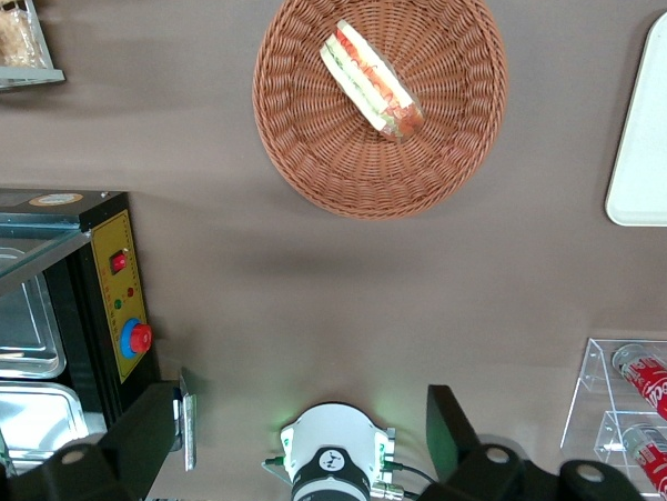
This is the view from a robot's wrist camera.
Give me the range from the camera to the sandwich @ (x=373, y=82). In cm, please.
Estimated at 44.8 cm.
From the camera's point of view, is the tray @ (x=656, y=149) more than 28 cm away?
Yes.
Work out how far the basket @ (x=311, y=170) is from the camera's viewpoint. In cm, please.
The basket @ (x=311, y=170) sits about 56.0 cm away.
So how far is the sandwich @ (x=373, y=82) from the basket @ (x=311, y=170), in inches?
The distance is about 5.9 in.
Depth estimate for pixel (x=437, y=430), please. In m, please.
0.130 m.
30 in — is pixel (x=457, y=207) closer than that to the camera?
Yes.
